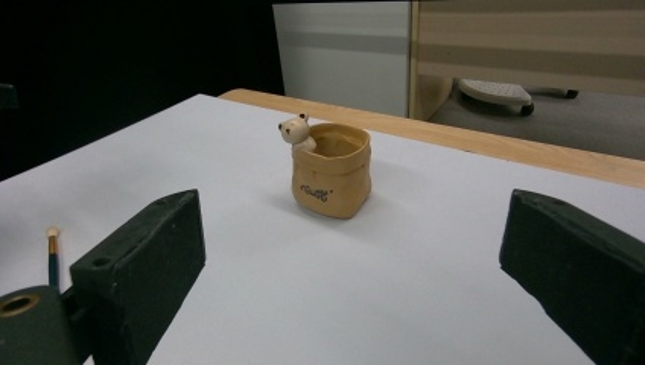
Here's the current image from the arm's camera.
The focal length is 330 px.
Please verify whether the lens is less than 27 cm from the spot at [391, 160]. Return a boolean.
False
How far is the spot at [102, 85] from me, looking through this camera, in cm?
Somewhere near 106.9 cm.
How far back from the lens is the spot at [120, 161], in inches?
It's about 19.6 in away.
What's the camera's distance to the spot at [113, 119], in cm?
The camera is 112.2 cm from the spot at [113, 119].
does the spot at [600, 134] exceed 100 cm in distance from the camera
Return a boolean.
True
